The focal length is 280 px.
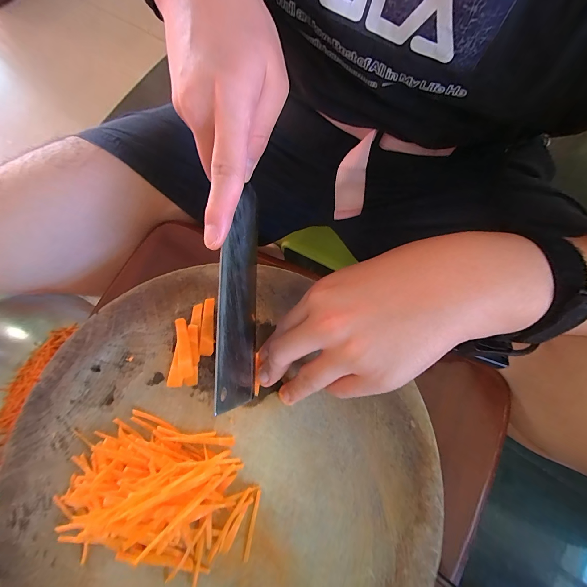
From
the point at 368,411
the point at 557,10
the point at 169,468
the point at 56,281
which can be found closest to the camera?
the point at 557,10

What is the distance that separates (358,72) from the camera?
21.9 cm

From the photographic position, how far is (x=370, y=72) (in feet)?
0.696

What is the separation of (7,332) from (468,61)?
2.374ft

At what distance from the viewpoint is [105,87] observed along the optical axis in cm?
142.9

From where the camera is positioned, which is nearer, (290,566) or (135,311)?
(290,566)

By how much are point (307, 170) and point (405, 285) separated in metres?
0.249

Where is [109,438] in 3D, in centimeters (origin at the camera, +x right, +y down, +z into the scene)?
(-14.7, 11.6, 22.7)

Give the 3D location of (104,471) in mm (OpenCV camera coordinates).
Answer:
(-140, 132, 211)

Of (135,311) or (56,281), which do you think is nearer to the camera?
(135,311)

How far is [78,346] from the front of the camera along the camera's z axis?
0.830 ft

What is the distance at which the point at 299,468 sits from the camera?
0.730ft

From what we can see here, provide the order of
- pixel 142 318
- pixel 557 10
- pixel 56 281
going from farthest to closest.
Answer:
pixel 56 281 > pixel 142 318 > pixel 557 10

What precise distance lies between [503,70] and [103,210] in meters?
0.367

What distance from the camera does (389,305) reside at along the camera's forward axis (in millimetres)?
157

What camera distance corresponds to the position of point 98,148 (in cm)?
30.1

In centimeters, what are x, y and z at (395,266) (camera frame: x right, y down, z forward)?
(5.9, -1.6, 16.4)

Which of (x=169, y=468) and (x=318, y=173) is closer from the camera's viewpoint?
(x=169, y=468)

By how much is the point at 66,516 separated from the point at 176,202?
0.309m

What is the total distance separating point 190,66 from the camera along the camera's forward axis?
0.171 meters

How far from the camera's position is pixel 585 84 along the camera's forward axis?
17.8cm

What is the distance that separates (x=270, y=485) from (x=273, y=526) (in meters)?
0.027

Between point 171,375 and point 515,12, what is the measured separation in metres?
0.326
